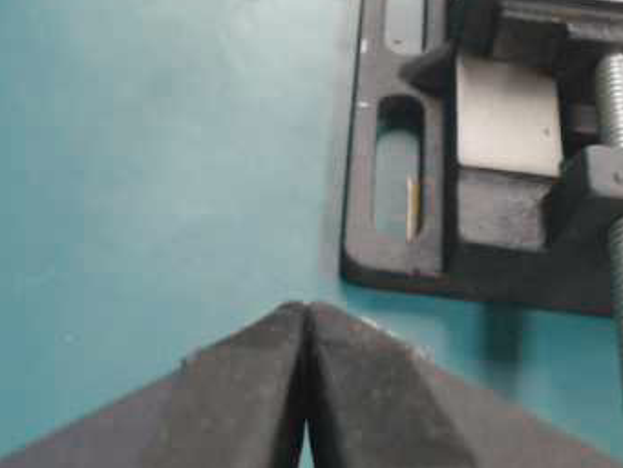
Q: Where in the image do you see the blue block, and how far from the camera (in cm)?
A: I can't see the blue block here.
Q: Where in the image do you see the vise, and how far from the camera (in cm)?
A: (565, 212), 35.0 centimetres
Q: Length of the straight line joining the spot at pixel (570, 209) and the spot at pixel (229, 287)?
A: The distance is about 10.7 centimetres.
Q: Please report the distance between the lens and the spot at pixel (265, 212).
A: I'd estimate 39.1 centimetres.
